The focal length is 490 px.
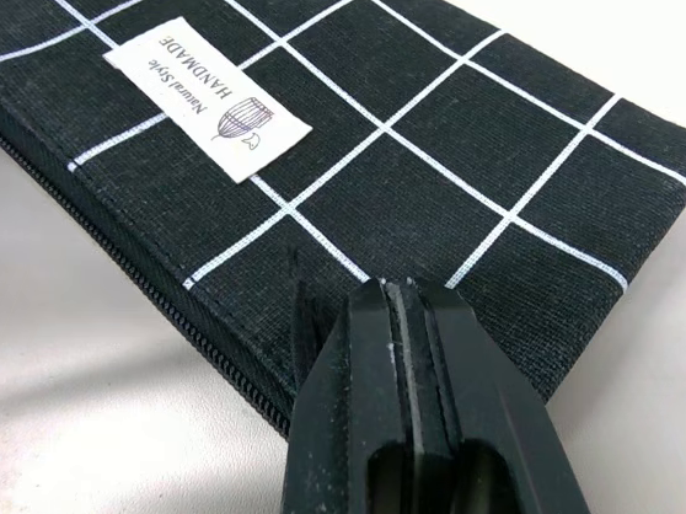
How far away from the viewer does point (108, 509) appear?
102 millimetres

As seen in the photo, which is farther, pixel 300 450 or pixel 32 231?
pixel 32 231

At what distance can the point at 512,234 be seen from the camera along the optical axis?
11.0 cm

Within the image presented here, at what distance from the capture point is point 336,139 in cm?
12.2

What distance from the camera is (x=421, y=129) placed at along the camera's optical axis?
125 millimetres

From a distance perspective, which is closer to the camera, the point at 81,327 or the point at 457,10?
the point at 81,327

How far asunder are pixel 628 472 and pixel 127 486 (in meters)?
0.107

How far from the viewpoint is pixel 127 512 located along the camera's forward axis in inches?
3.99

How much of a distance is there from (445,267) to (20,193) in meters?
0.110

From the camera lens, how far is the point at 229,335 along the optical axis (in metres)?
0.097

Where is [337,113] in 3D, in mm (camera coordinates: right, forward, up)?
(-1, 126, 38)

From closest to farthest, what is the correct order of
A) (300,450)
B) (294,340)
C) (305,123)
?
(300,450) < (294,340) < (305,123)

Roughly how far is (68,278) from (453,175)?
9.7cm

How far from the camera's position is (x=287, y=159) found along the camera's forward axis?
118 mm

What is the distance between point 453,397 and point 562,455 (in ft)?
0.046

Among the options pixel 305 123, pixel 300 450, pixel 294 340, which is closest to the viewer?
pixel 300 450

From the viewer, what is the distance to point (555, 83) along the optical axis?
0.448 feet

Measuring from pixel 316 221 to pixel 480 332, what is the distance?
0.049 metres

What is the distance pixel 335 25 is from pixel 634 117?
0.089m

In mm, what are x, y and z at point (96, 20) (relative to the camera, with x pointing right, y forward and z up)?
(-71, 138, 68)

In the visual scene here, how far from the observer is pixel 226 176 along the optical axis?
0.114 m

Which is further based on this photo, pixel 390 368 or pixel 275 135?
pixel 275 135

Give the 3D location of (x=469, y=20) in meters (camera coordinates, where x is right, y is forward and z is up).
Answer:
(0.039, 0.149, 0.074)
